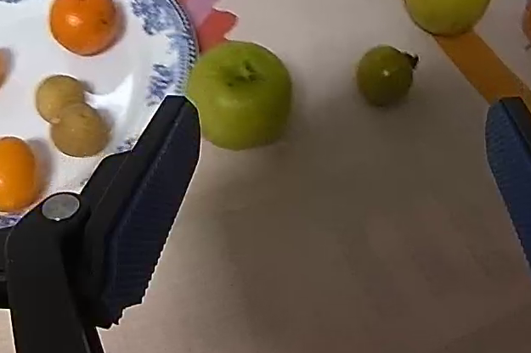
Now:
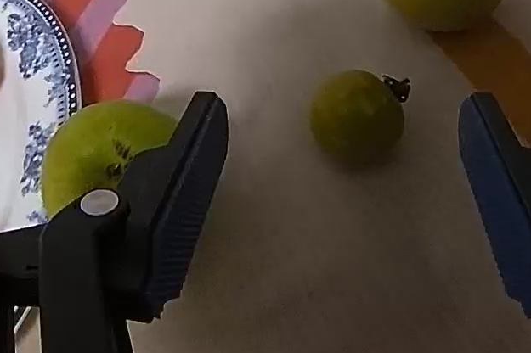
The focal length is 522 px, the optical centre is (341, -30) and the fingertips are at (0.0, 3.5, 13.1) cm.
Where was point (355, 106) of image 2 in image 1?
[383, 67]
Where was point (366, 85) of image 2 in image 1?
[392, 55]
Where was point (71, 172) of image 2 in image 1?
[215, 74]
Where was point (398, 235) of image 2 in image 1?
[403, 146]
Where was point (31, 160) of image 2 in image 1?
[155, 85]
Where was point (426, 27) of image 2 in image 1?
[430, 30]
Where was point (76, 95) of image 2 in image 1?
[194, 47]
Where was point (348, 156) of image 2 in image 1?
[375, 98]
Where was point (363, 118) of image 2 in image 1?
[388, 70]
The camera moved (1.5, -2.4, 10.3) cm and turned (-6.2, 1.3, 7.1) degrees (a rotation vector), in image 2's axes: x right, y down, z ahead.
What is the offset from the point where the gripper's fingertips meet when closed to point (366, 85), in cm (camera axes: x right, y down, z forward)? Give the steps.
Same point in image 1: (392, 55)
Lens distortion: small
With the camera's turn undone = (392, 55) rotated by (6.2, -1.3, -7.1) degrees = (386, -8)
Parallax in y = -8 - 85 = -93 px
Pixels from centre = -8 - (-30) = 22 px
Depth = (focal length × move down - pixels from centre × move ahead) / parallax = (522 × (-2.4) - 22 × 10.3) / (-93) = (-1252.8 - 226.6) / (-93) = -1479.4 / (-93) = 15.9 cm
Right of the camera = (x - centre x) × depth / focal length = (366 - 341) × 15.9 / 522 = 0.8 cm
Down from the camera = (y - centre y) × depth / focal length = (85 - (-30)) × 15.9 / 522 = 3.5 cm
From the fingertips = (right, down, depth) - fingertips = (0.8, 3.5, 15.9) - (0.0, 3.5, 13.1) = (0.8, 0.0, 2.8) cm
Would closing now pinch that exact spot? no
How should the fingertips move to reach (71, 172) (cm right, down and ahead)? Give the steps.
Same point in image 1: (215, 74)
Lens distortion: too large to triangulate
Estimated depth ≈ 11.3 cm
Right of the camera ≈ -6.9 cm
Down from the camera ≈ 5.1 cm
From the fingertips = (right, down, depth) - fingertips = (-6.9, 5.1, 11.3) - (0.0, 3.5, 13.1) = (-6.9, 1.6, -1.8) cm
Would closing now pinch that exact spot? no
